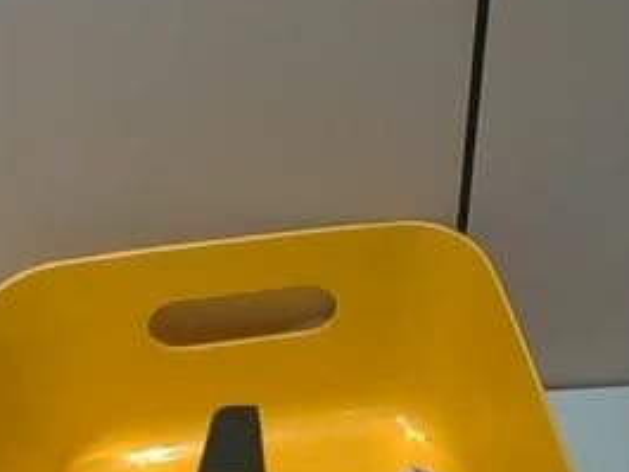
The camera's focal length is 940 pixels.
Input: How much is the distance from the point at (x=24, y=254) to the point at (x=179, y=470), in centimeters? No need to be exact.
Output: Estimated: 13 cm.
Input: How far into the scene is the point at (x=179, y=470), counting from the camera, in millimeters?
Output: Depth: 442 mm.
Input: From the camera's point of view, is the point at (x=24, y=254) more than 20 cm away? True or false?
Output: True
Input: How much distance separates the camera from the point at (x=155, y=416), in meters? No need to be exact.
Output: It's about 0.44 m away.
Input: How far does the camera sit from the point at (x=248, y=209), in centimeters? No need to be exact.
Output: 38 cm or so.
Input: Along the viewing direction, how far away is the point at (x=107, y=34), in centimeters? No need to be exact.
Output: Roughly 32 cm.
